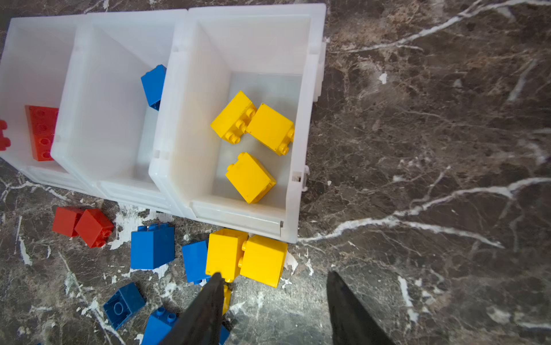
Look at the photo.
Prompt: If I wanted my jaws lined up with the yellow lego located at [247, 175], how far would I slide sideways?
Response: Left: 2.4 cm.

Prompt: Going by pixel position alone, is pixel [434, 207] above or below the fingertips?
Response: Above.

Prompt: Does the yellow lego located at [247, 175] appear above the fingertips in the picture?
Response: Yes.

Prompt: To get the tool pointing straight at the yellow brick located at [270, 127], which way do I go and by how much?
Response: Left: 0.1 cm, up: 3.8 cm.

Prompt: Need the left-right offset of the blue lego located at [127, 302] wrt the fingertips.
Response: Left: 17.0 cm.

